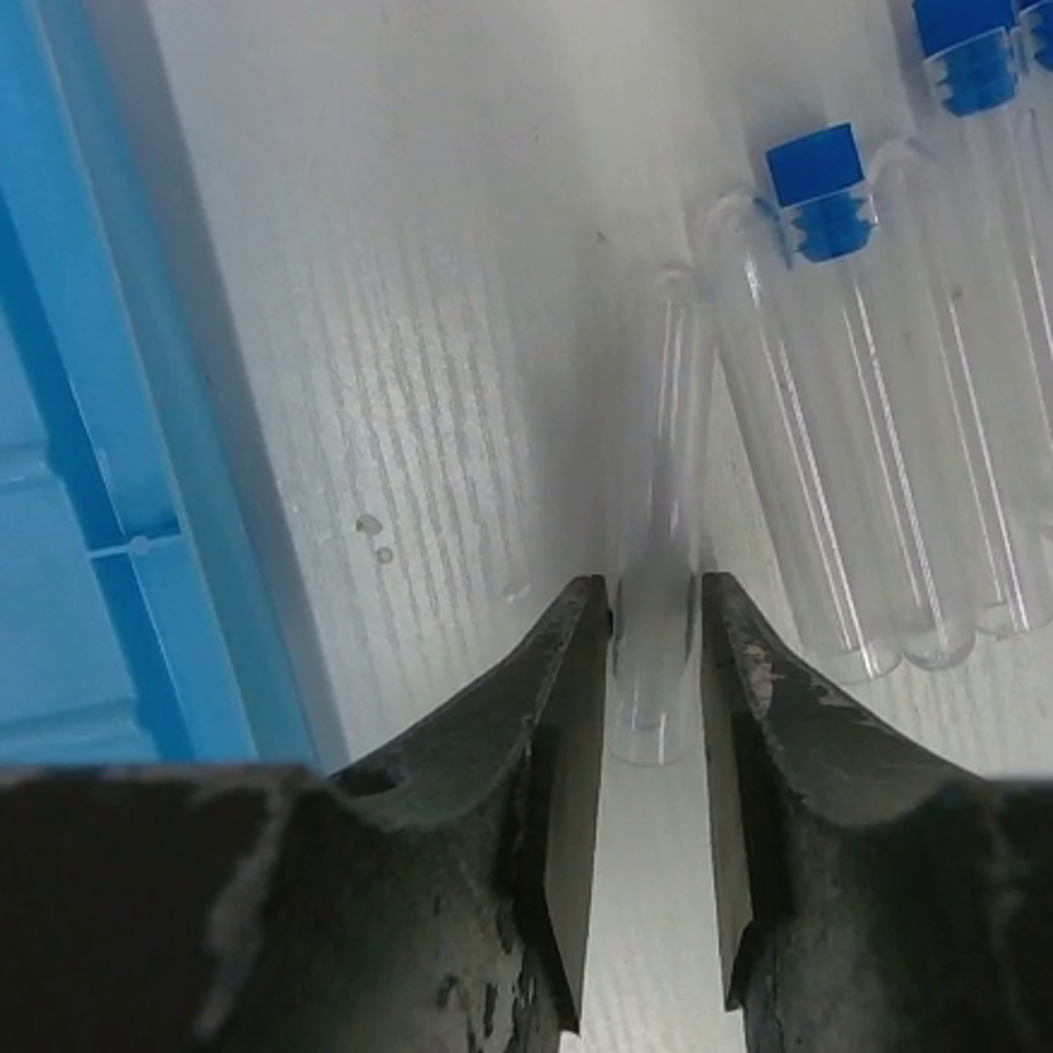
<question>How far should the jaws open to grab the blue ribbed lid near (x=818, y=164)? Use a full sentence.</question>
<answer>To grasp the blue ribbed lid near (x=818, y=164), the gripper must open about 1.2 cm.</answer>
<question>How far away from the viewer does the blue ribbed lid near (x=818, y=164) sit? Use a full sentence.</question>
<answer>The estimated depth of the blue ribbed lid near (x=818, y=164) from the camera is 13.2 cm.</answer>
